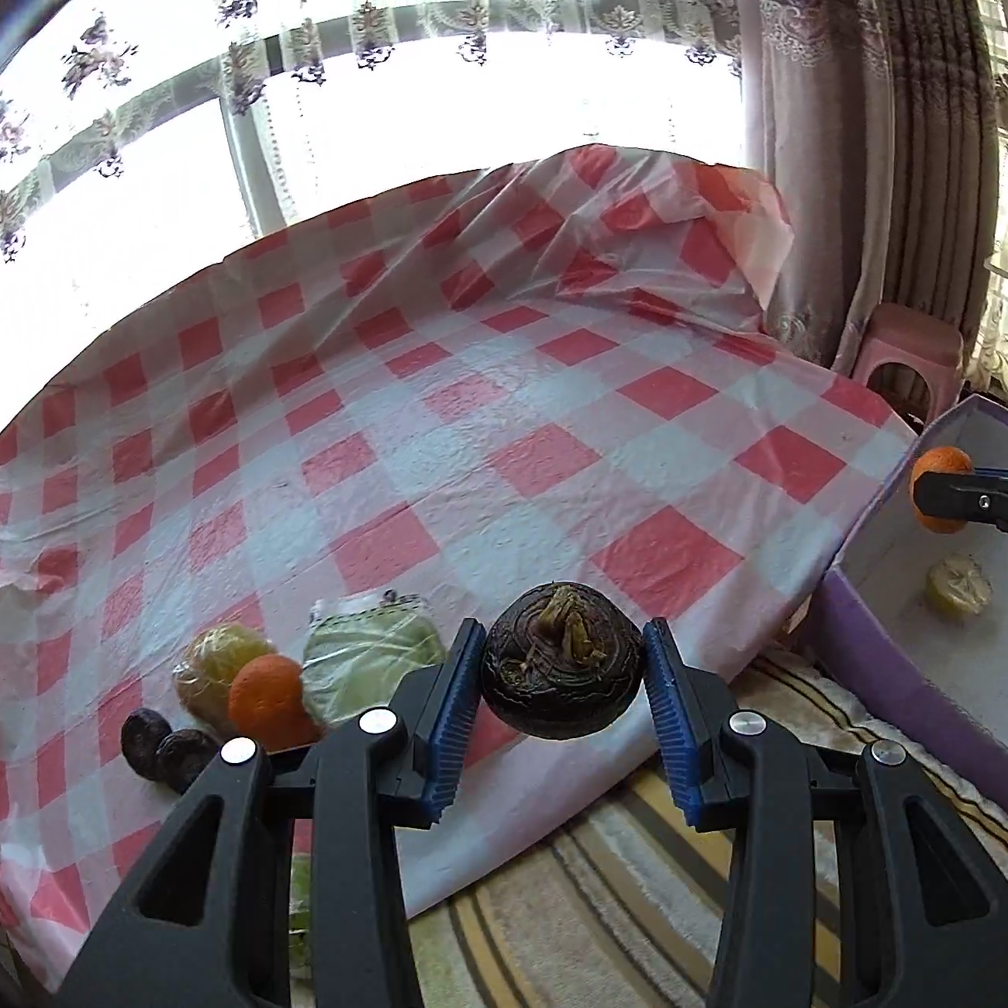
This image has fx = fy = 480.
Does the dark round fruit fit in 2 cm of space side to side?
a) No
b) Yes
a)
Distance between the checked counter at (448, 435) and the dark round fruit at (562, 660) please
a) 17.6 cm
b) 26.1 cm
b)
